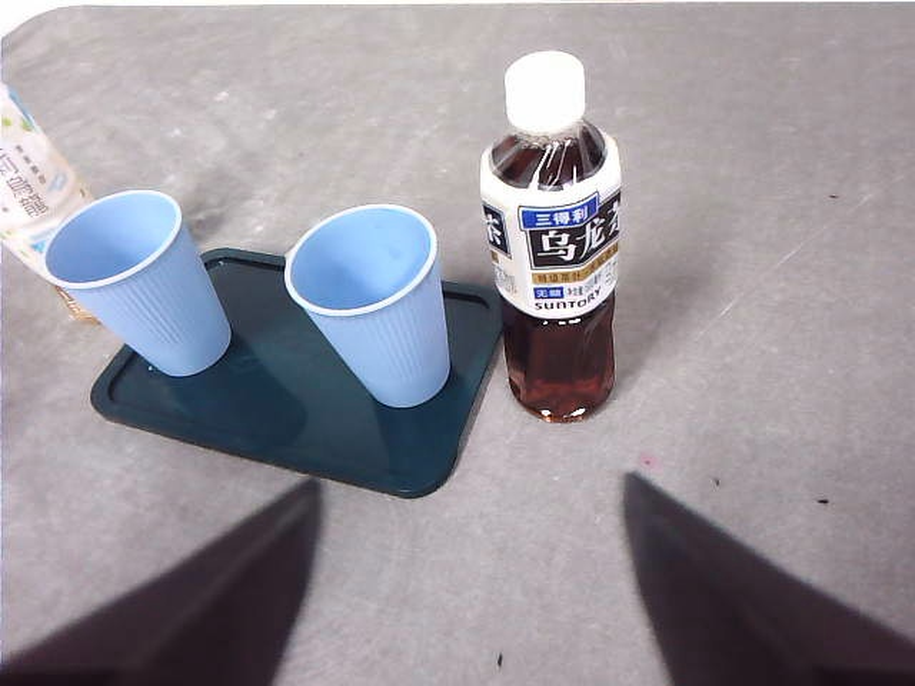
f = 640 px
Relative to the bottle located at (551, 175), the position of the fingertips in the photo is lower.
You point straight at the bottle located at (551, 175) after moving 3.2cm to the right and 4.1cm up.
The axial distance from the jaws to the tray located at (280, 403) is 27.4cm.
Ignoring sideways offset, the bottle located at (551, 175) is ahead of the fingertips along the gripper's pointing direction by 15.6cm.
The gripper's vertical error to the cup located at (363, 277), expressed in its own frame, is 3.3cm down.
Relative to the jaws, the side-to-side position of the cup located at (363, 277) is 6.4cm to the left.
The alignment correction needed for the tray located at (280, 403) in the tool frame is 12.3cm to the left and 11.9cm down.
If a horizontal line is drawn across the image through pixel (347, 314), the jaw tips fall below it.
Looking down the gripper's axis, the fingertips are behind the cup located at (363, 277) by 27.2cm.
